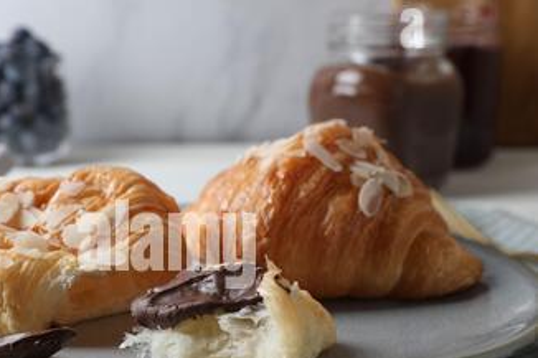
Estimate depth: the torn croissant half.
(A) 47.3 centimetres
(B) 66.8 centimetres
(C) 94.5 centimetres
(B)
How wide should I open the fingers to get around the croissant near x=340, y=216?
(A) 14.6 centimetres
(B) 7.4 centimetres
(B)
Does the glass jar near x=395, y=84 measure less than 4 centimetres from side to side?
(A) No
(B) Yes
(A)
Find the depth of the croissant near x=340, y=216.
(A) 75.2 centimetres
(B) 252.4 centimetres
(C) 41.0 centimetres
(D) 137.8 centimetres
(A)
